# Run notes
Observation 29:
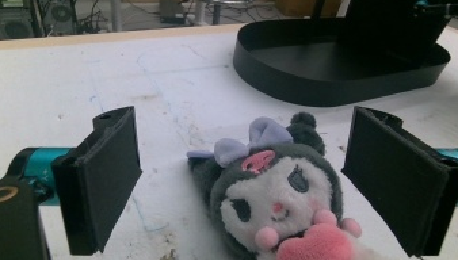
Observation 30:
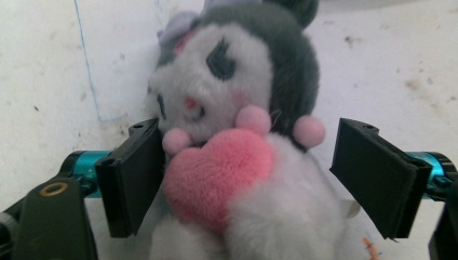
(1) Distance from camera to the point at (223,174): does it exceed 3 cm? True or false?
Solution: True.
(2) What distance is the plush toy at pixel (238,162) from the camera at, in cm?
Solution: 6.6
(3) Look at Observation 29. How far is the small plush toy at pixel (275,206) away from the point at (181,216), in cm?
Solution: 6.8
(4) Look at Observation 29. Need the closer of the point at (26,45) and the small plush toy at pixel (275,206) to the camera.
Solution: small plush toy at pixel (275,206)
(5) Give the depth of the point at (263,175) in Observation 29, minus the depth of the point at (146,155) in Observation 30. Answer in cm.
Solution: 6.4
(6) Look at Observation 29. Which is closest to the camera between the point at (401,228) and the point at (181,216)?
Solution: point at (401,228)
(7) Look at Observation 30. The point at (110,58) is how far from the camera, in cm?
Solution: 13.9
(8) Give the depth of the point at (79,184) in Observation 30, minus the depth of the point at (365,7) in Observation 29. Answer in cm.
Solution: -33.0
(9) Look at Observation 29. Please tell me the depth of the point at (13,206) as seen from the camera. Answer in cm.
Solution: 5.6
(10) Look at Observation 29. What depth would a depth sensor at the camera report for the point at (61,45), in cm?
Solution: 32.3
